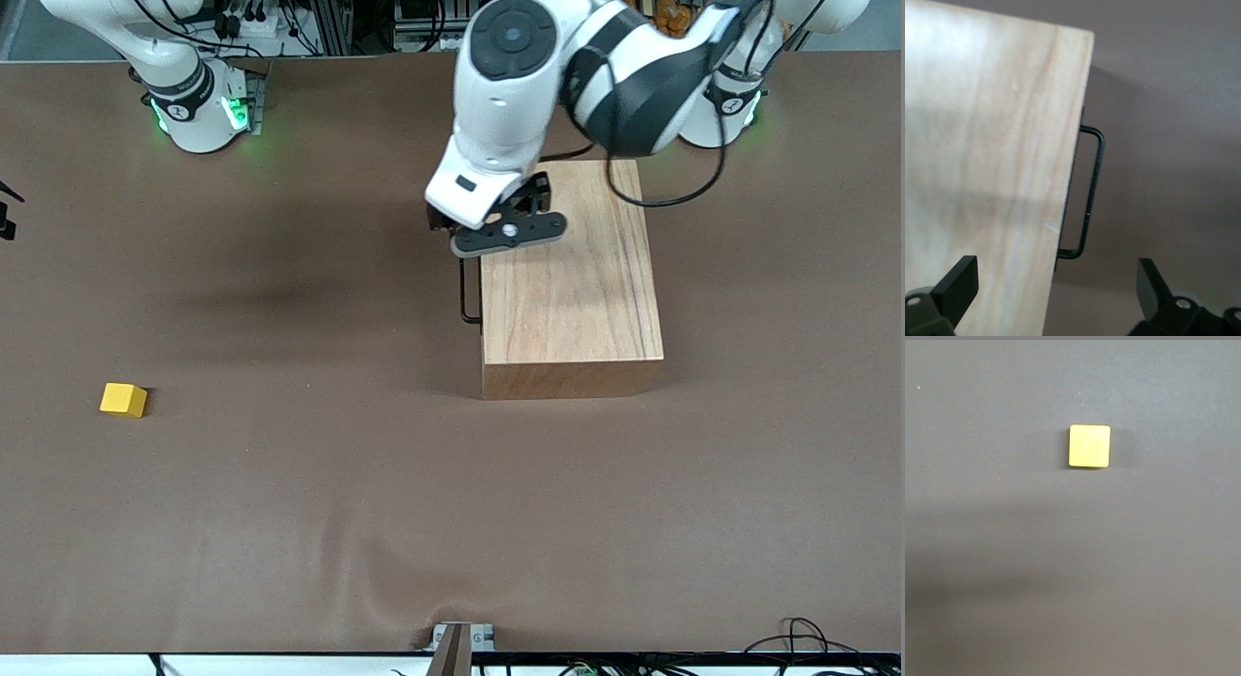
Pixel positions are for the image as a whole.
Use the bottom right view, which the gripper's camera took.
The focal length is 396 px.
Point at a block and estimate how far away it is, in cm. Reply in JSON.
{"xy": [1089, 447], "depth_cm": 48.6}
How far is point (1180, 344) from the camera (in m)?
0.497
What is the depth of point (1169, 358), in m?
0.502
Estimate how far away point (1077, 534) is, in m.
0.566
